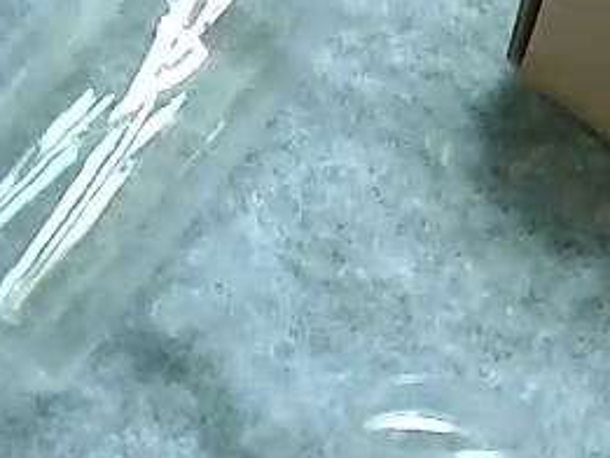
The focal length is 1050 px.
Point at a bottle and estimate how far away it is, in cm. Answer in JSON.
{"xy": [15, 225], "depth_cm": 19.4}
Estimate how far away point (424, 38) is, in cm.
21.9
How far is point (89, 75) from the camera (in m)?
0.207
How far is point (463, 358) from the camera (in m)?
0.194
